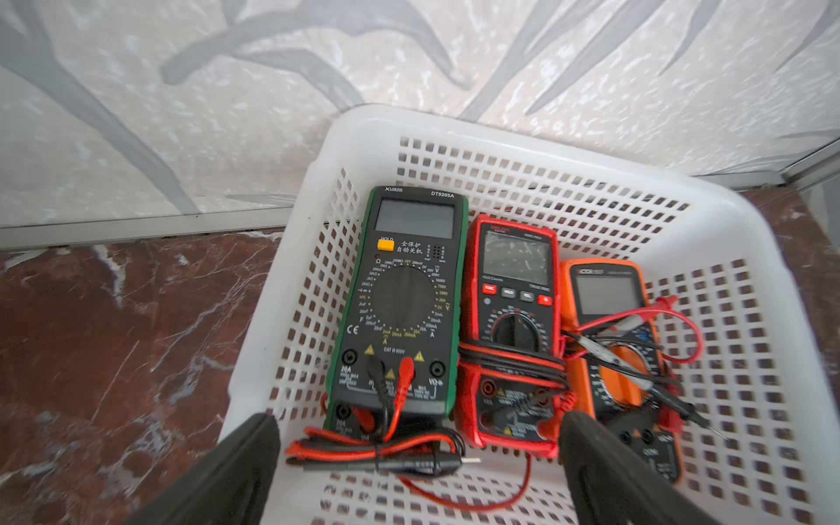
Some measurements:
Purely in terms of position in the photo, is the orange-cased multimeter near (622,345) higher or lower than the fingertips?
Higher.
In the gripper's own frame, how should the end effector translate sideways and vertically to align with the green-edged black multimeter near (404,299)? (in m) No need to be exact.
left: 0.01 and down: 0.03
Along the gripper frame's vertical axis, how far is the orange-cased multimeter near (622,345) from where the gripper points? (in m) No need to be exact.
down: 0.08
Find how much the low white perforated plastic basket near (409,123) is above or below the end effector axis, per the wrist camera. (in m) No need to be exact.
up: 0.07
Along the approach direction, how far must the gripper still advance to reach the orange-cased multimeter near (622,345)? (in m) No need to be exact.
0.13
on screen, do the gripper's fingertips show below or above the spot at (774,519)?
Above.
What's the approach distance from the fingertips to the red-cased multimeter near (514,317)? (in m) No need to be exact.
0.12
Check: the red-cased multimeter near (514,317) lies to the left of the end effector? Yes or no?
No.
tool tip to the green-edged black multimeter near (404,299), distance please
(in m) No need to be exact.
0.11
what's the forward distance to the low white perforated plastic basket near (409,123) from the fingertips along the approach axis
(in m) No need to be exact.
0.19
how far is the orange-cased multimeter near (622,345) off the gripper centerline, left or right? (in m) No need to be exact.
right: 0.17
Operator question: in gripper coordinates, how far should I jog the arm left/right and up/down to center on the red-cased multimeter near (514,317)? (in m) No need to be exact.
right: 0.07 and down: 0.05
